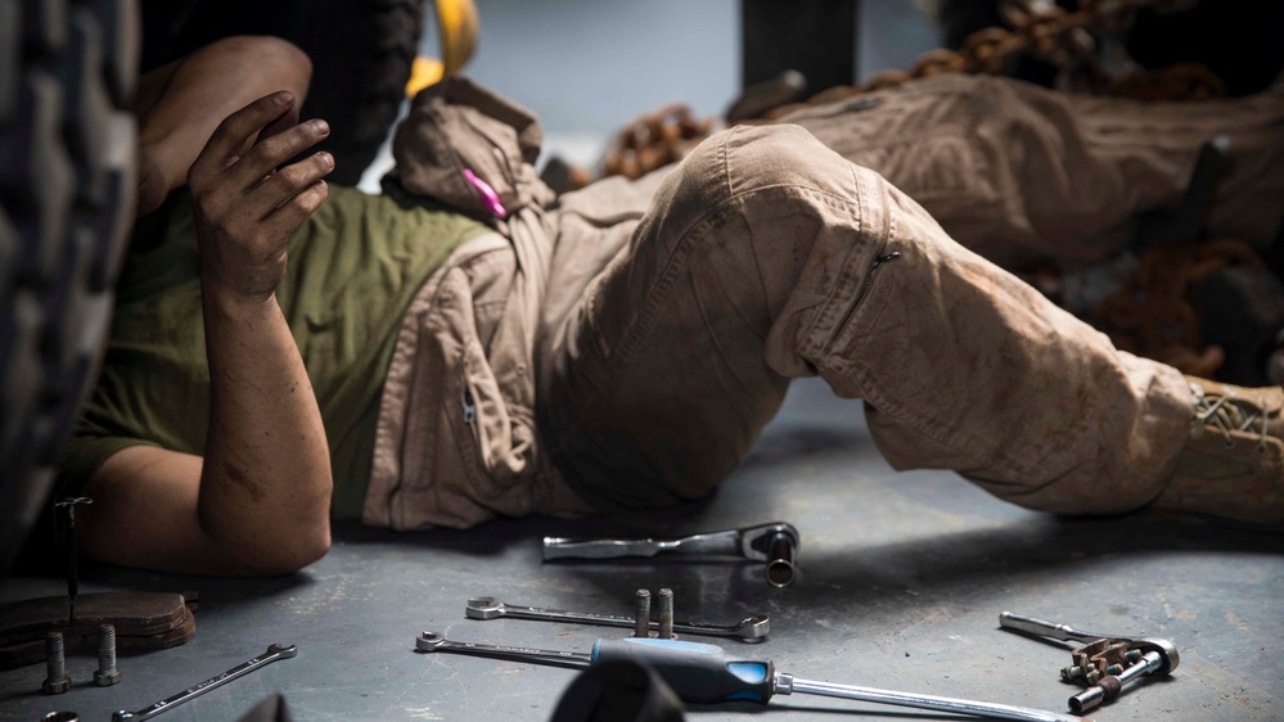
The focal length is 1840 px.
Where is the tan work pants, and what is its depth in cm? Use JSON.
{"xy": [836, 315], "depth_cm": 156.0}
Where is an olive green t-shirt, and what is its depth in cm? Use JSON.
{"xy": [315, 306], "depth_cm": 177.0}
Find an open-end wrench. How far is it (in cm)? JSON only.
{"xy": [606, 619], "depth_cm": 155.7}
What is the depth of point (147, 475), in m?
1.640
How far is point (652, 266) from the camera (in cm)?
163.1
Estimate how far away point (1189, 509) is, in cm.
176.7
